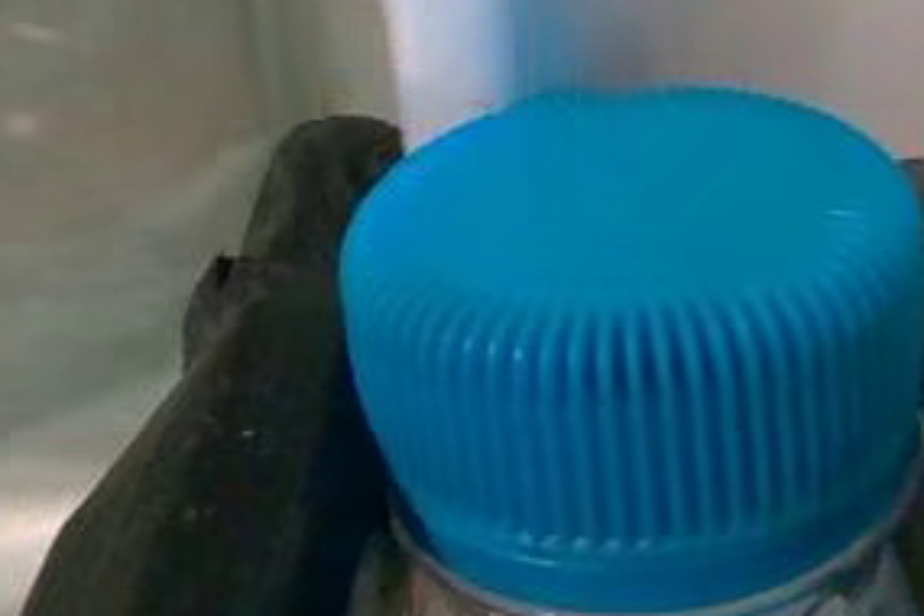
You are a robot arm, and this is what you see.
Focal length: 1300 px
**How far does the camera sit from the bright blue cap, in m? Just the number.**
0.061

**How much jaw opening does the bright blue cap require, in m? Just the number.**
0.029

